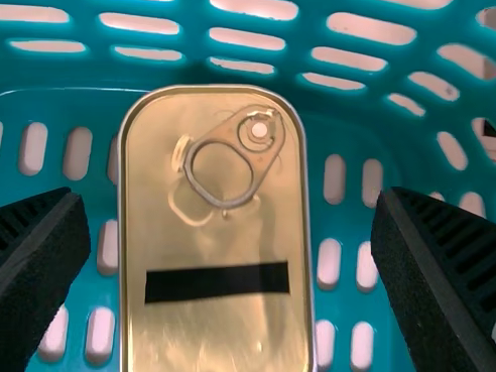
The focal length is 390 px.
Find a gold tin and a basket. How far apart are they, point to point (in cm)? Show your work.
Gold tin: at (219, 317), depth ≈ 11.7 cm
Basket: at (393, 70), depth ≈ 12.9 cm
Offset across the image ≈ 9.5 cm
Depth offset = 12.9 − 11.7 = 1.2 cm
Total distance = √(offset across the image² + depth offset²) = √(9.5² + 1.2²) = 9.6 cm
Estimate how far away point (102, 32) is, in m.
0.127
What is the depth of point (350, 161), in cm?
17.5
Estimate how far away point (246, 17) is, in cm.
11.5
